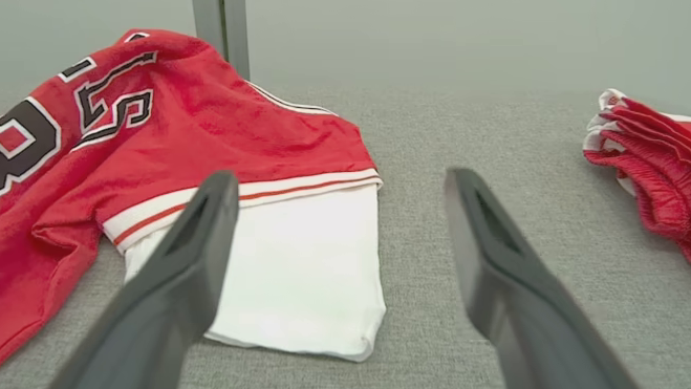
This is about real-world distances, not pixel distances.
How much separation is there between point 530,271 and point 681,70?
877mm

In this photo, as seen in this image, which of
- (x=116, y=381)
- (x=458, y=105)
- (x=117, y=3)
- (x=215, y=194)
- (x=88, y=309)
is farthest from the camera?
(x=117, y=3)

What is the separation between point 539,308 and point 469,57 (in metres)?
0.748

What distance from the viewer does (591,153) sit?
368mm

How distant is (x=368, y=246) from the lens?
28.5 cm

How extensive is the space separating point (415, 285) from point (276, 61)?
583 mm

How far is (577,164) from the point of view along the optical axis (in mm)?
377

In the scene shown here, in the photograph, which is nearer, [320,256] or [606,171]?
[320,256]

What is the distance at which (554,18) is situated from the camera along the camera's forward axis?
742mm

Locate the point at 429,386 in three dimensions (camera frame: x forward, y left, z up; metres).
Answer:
(0.231, -0.035, -0.081)

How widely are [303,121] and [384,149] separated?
0.065 m

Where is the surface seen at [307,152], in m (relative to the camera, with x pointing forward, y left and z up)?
(0.342, 0.026, 0.028)

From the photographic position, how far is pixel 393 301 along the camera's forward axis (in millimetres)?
263

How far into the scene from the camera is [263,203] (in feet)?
0.996

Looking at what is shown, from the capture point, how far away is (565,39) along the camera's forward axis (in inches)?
29.89

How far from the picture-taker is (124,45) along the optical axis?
30.1 cm

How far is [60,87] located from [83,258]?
3.91 inches

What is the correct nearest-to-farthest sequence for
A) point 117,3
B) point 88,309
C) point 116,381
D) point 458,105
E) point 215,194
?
point 116,381 → point 215,194 → point 88,309 → point 458,105 → point 117,3

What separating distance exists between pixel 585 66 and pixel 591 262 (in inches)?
23.11

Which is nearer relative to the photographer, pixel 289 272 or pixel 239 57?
pixel 289 272

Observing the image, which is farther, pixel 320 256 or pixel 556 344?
pixel 320 256

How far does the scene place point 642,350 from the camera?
251 mm

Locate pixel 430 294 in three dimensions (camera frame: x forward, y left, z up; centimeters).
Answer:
(26.9, -4.2, -5.0)
